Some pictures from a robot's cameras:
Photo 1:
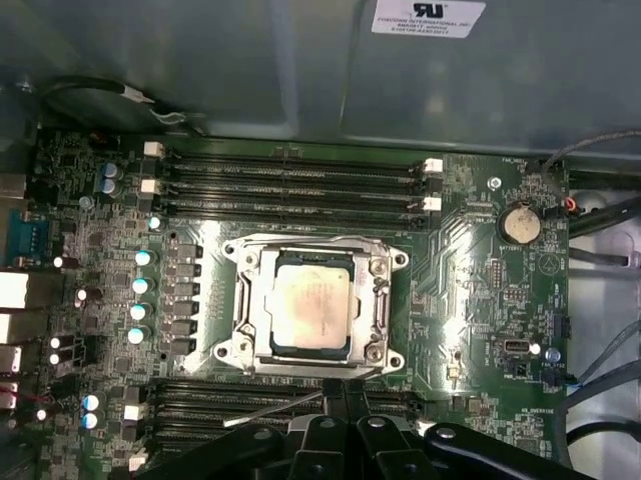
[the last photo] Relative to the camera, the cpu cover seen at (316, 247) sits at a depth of 217 mm.
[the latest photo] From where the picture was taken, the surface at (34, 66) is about 159 mm away.
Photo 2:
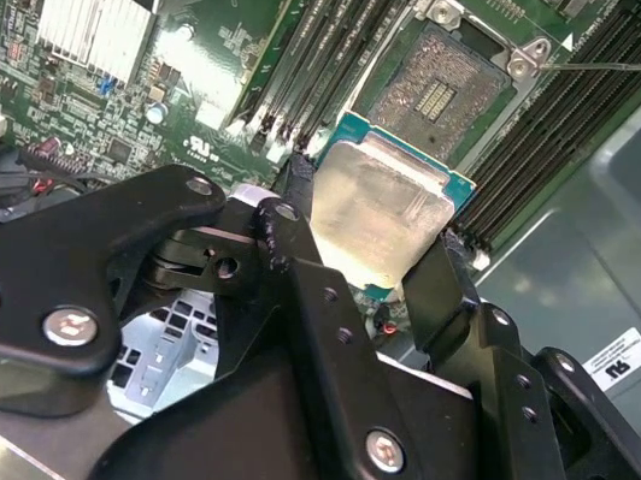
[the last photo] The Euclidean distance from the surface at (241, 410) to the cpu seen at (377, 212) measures 87 mm.
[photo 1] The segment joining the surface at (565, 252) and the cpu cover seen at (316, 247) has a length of 141 mm.
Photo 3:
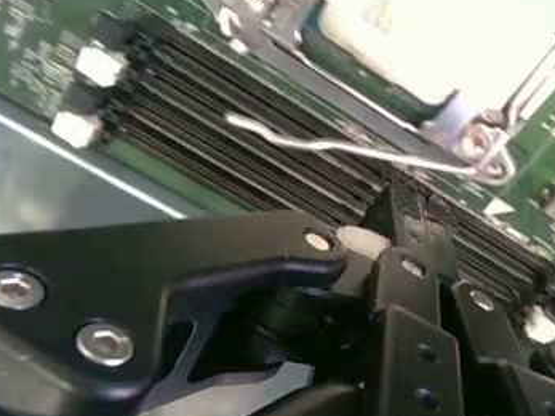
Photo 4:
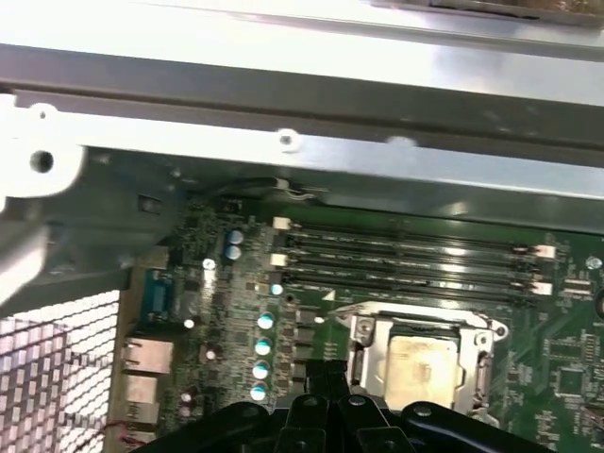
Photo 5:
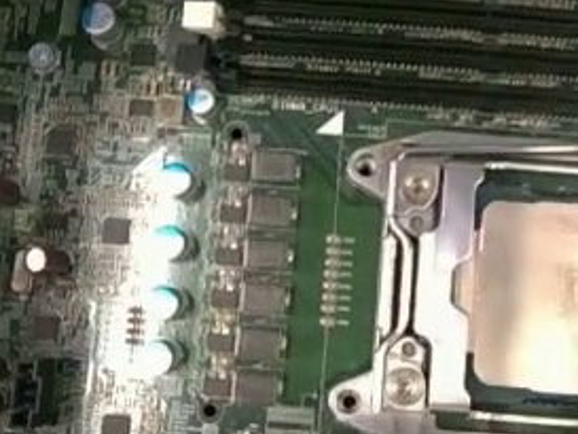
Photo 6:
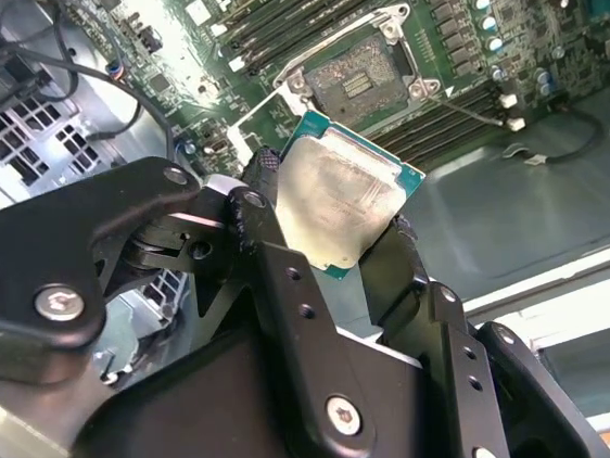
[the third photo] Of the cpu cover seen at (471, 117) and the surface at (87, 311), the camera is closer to the surface at (87, 311).
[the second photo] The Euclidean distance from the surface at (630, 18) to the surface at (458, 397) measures 215 mm.
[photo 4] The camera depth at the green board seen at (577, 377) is 220 mm.
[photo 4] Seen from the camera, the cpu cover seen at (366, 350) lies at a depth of 215 mm.
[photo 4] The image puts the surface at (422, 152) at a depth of 75 mm.
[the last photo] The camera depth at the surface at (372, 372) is 82 mm.
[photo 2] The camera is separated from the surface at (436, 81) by 234 mm.
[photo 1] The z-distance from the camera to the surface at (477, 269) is 221 mm.
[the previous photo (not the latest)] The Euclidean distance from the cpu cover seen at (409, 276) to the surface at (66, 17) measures 107 mm.
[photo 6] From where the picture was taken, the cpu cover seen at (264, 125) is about 325 mm away.
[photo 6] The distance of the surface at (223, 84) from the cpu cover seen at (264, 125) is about 42 mm.
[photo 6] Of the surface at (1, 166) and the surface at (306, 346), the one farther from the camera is the surface at (1, 166).
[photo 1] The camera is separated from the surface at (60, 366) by 212 mm.
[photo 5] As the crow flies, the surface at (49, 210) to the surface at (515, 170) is 112 mm.
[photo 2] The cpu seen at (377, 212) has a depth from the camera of 142 mm.
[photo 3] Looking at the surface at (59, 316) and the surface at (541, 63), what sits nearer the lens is the surface at (59, 316).
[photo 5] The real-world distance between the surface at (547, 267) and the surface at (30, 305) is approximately 122 mm.
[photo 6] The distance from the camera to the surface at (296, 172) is 138 mm.
